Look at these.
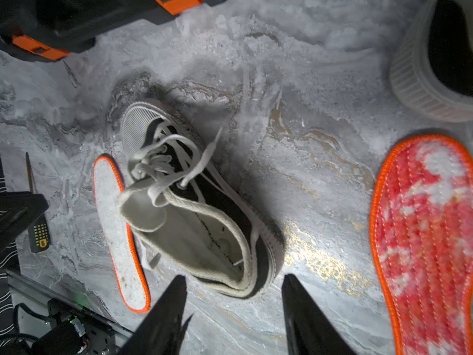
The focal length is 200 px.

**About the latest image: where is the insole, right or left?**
Left

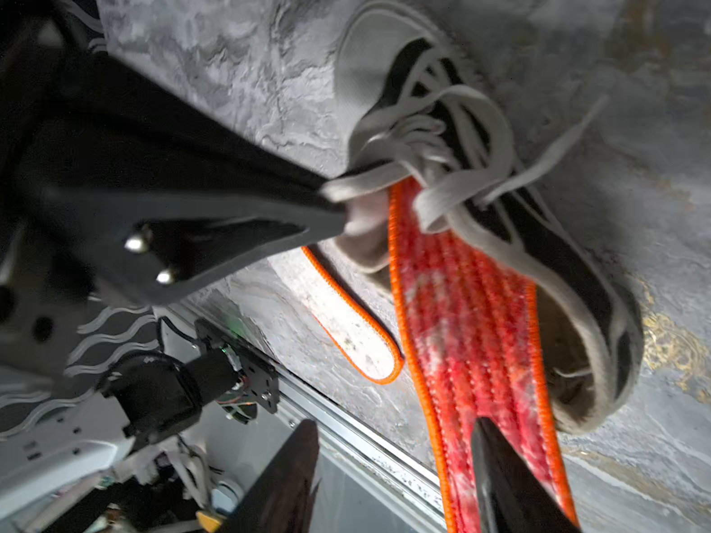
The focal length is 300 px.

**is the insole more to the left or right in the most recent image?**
Right

